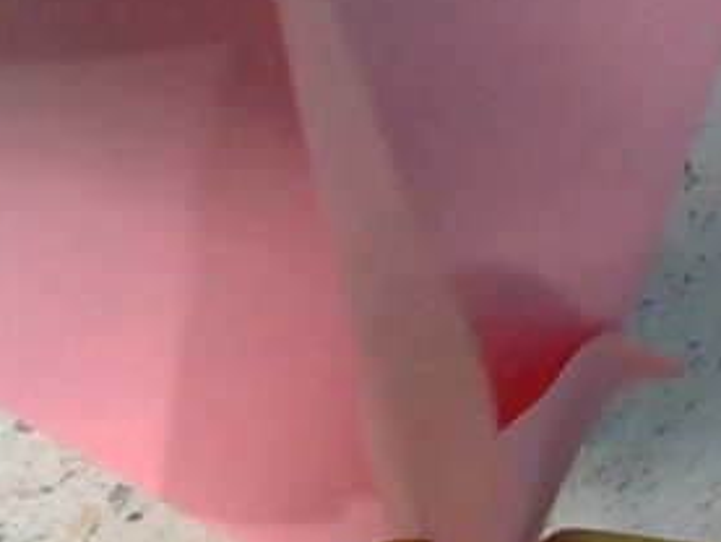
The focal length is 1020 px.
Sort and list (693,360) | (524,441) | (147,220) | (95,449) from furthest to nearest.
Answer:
(693,360) > (524,441) > (95,449) > (147,220)

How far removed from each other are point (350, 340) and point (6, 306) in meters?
0.042

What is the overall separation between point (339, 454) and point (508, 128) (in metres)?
0.053

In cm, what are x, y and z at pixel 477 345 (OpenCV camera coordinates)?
(1.7, 1.0, 14.2)

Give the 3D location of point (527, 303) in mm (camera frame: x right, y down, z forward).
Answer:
(24, 5, 144)

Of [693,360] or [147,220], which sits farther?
[693,360]

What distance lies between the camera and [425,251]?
0.128 meters

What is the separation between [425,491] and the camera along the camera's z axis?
0.457 ft

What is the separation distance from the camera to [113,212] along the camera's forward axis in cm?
10.8

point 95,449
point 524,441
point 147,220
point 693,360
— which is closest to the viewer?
point 147,220

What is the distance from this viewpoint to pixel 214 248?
11.6cm

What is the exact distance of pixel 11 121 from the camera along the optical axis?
9.9 centimetres

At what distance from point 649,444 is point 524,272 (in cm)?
8.2

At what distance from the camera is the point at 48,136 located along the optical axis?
10.1 centimetres

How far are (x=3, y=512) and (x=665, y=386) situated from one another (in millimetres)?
120

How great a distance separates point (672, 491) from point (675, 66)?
122 mm

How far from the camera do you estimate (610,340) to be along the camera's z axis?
0.540ft

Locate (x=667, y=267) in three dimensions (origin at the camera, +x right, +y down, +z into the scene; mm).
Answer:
(51, -1, 167)

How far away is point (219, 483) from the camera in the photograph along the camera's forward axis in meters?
0.146

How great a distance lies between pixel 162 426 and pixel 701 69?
0.087 meters

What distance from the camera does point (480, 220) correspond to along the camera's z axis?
0.430ft

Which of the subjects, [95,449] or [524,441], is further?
[524,441]

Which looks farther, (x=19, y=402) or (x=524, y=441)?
(x=524, y=441)
